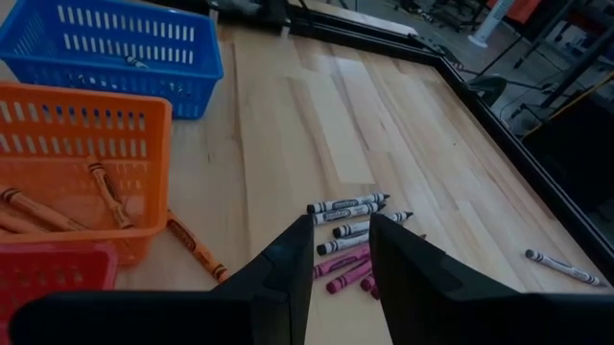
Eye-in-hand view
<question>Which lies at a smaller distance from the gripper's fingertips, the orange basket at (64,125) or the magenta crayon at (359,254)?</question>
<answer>the magenta crayon</answer>
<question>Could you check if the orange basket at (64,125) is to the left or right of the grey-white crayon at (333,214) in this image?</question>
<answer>left</answer>
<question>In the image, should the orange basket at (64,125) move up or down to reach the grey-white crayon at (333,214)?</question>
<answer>down</answer>
